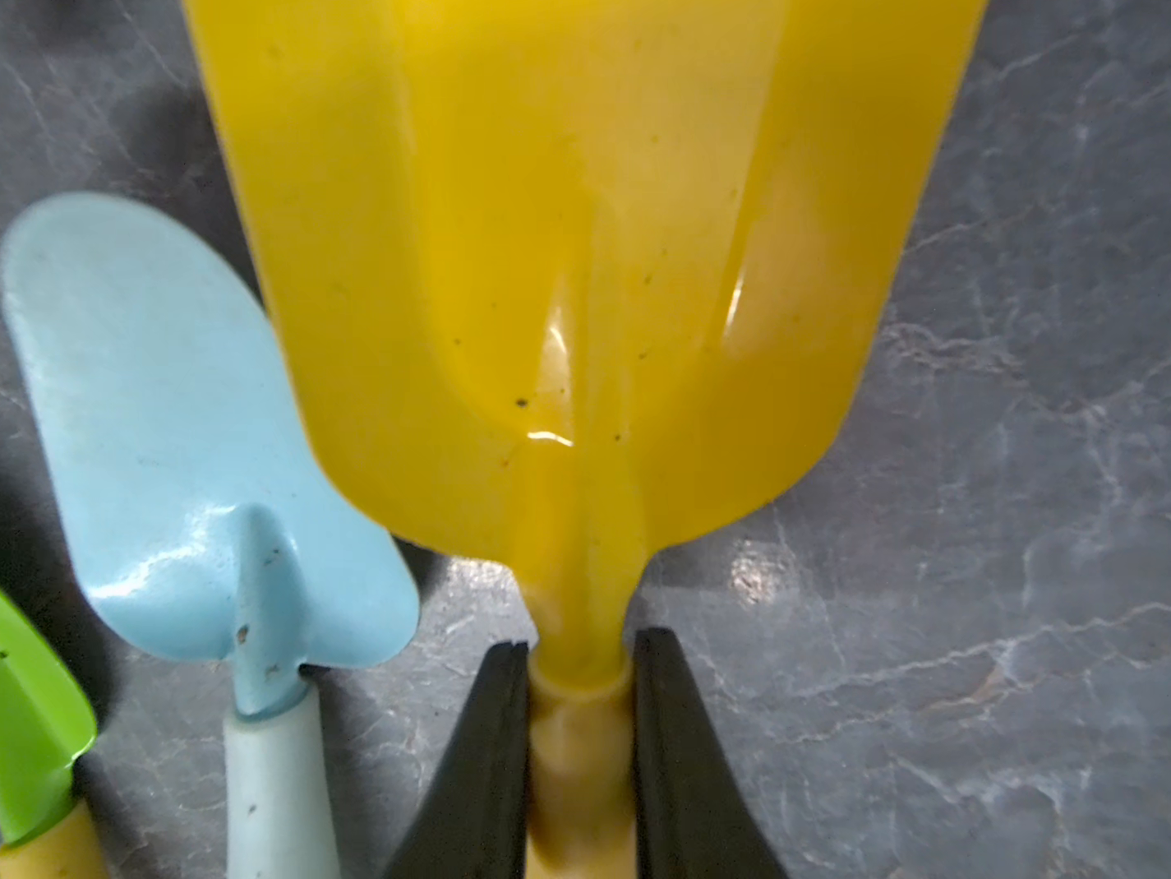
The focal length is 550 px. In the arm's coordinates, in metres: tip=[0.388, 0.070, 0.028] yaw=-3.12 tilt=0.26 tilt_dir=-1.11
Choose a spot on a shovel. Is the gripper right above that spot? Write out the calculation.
Shovel: at (230, 562)
Where the gripper would land: (581, 690)
Offset right in the image ≈ -0.076 m
Offset up in the image ≈ 0.008 m
Image right, in the arm's axes = (cos(yaw), sin(yaw)) = (cos(-3.12), sin(-3.12)) = (-1.000, -0.022)
Image up, in the arm's axes = (-sin(yaw), cos(yaw)) = (0.022, -1.000)
Move = offset right × image right + offset up × image up = -0.076 × (-1.000, -0.022) + 0.008 × (0.022, -1.000) = (0.076, -0.006) m
New position = tip + move = (0.388, 0.070) + (0.076, -0.006) = (0.464, 0.064) m
Length of the move = √(0.076² + (-0.006)²) = 0.076 m
Lined up (within 0.02 m)? 0.076 ≥ 0.02, so no
